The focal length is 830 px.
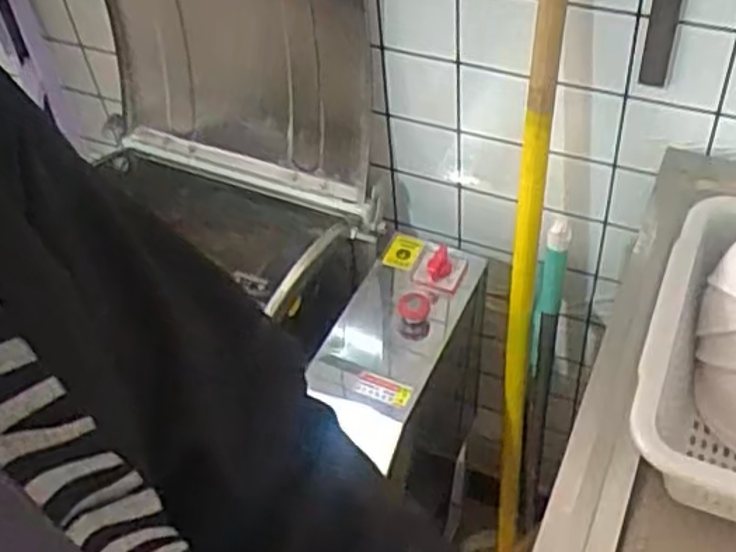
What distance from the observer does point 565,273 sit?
1158 mm

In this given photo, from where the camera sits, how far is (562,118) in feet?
3.228

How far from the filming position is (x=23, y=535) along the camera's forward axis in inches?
8.97

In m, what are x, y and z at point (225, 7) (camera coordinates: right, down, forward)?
(-0.183, -0.345, 1.065)

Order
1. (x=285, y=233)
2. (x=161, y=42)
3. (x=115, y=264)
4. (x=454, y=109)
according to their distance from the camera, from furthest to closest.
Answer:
1. (x=285, y=233)
2. (x=161, y=42)
3. (x=454, y=109)
4. (x=115, y=264)

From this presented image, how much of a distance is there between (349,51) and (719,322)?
0.556 m

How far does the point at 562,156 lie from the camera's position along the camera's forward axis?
1021mm

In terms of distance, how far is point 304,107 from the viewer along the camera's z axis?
1128 mm

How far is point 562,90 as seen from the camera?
94.3 cm

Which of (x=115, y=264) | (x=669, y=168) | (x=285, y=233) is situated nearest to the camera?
(x=115, y=264)

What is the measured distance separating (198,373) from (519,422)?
90.5cm

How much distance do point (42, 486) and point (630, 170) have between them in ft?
2.893

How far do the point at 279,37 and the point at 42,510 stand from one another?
904mm

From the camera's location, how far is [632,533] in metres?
0.794

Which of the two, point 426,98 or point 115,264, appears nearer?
point 115,264

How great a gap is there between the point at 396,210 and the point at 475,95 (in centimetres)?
26.1

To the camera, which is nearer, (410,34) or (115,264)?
(115,264)

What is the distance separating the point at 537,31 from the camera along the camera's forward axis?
0.882 metres

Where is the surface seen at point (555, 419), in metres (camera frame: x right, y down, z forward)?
(0.320, 0.244, 1.394)

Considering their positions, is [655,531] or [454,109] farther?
[454,109]

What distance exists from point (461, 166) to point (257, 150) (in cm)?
29.6

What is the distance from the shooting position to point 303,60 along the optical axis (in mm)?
1071

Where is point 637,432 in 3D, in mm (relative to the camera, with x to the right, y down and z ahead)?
(219, 127, 662)
